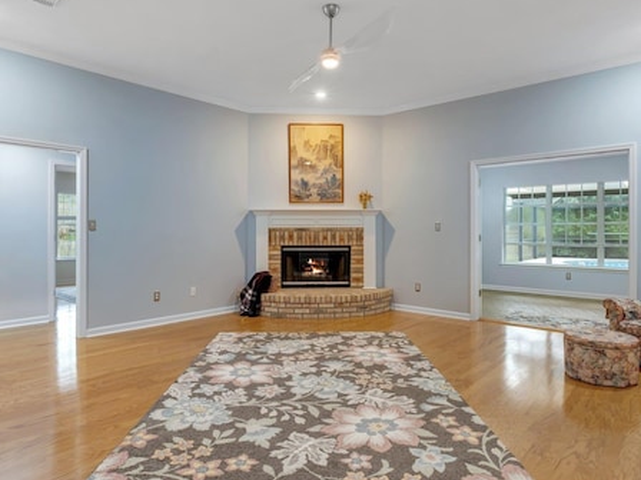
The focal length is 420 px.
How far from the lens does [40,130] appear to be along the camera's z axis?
4.45 meters

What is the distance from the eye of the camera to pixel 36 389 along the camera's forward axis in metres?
3.28

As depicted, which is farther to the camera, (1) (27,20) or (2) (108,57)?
(2) (108,57)

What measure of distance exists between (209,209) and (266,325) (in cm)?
185

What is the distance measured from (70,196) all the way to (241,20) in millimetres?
6262

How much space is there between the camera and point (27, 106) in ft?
14.3

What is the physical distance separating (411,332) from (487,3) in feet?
11.3

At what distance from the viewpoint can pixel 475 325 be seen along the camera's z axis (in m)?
5.50

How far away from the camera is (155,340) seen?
4.66 meters

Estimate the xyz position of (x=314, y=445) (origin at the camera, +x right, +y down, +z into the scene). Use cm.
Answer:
(-3, 115, 237)

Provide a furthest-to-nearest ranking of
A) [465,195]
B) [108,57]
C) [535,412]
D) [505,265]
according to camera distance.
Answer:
[505,265] → [465,195] → [108,57] → [535,412]

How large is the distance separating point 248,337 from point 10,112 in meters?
3.33

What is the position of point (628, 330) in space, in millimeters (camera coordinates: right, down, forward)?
(2733, 805, 3759)

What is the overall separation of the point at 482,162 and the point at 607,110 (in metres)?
1.45

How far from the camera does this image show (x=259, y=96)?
5920 mm

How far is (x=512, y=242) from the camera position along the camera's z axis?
8.80m

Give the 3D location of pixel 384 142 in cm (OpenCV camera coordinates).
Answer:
(99, -151, 655)

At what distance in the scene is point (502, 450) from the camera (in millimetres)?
2318

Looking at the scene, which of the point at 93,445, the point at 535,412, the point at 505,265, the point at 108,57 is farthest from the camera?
the point at 505,265

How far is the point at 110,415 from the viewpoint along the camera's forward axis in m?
2.79

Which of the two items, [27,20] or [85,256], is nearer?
[27,20]

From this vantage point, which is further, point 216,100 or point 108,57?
point 216,100

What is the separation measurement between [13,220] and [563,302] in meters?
8.55
